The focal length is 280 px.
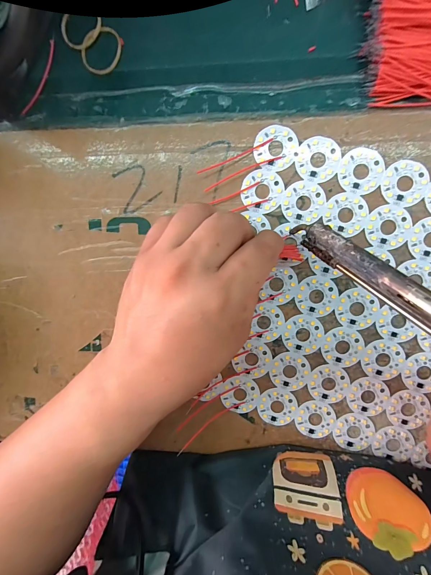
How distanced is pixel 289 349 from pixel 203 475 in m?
0.116

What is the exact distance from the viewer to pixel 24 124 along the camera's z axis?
0.225m

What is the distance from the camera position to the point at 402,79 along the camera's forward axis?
0.608 ft

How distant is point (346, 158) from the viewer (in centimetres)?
19.8

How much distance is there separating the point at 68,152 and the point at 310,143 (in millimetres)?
181

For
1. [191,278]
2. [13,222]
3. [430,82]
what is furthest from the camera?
[13,222]

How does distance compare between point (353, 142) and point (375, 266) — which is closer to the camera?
point (375, 266)

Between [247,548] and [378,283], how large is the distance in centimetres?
15.9

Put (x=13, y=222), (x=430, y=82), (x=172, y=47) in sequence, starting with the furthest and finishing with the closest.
(x=13, y=222) → (x=172, y=47) → (x=430, y=82)

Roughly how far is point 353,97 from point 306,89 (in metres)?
0.032

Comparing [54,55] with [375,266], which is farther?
[54,55]

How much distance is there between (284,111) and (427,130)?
0.320 ft

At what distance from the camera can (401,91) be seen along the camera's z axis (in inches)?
7.45

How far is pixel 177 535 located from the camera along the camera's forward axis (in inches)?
7.87

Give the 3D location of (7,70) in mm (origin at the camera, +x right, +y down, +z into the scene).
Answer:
(-150, -157, 206)

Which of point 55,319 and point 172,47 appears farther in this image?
point 55,319

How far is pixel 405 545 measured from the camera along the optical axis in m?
0.168

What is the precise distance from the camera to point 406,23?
179 millimetres

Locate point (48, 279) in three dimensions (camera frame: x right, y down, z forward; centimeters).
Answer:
(-13.7, -0.6, 23.3)

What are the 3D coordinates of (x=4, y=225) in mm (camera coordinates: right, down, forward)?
(-172, -51, 232)

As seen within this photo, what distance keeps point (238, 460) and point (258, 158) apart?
230 millimetres

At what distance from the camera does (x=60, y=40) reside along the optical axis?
0.214 m

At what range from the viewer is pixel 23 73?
214mm
